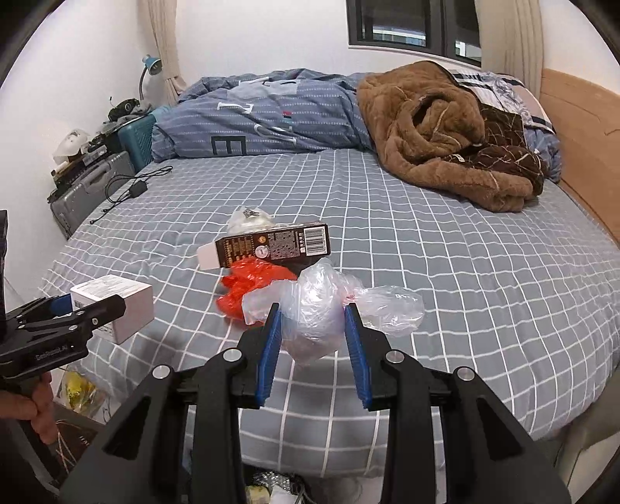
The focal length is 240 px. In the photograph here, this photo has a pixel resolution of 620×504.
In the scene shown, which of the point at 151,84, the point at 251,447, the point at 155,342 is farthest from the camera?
the point at 151,84

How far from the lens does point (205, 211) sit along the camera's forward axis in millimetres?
521

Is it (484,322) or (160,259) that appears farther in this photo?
(160,259)

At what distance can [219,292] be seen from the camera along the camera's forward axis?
0.348 m

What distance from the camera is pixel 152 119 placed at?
874 millimetres

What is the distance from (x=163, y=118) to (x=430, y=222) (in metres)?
1.162

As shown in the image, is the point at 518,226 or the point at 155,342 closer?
the point at 155,342

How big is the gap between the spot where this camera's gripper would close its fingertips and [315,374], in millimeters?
153

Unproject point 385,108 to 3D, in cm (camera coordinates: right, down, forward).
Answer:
(22.5, -46.7, 65.0)

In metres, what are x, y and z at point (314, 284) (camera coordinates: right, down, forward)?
(-0.001, 0.017, 0.126)

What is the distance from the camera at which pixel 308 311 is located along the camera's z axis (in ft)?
0.384

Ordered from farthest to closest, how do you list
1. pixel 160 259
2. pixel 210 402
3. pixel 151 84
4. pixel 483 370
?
pixel 151 84 → pixel 160 259 → pixel 483 370 → pixel 210 402

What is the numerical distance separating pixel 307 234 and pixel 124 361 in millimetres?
336

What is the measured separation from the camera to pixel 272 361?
83 millimetres

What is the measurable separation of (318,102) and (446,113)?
440mm

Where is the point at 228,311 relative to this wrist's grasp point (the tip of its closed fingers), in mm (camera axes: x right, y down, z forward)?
(-108, 36, 145)

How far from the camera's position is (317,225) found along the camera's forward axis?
1.042 feet

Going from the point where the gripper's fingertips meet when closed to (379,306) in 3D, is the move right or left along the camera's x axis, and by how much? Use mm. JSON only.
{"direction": "right", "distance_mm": 39}

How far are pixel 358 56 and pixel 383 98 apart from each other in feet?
1.665

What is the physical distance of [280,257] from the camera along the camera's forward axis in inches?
12.56

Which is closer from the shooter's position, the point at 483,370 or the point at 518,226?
the point at 483,370

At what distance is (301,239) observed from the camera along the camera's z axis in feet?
1.044

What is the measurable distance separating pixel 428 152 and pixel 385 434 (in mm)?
662

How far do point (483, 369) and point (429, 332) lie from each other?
3.82 inches

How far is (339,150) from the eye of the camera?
2.657ft

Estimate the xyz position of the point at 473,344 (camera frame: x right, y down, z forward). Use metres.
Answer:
(0.215, 0.125, 0.257)

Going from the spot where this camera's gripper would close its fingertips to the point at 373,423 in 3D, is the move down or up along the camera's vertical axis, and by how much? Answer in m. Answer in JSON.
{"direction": "down", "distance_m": 0.142}
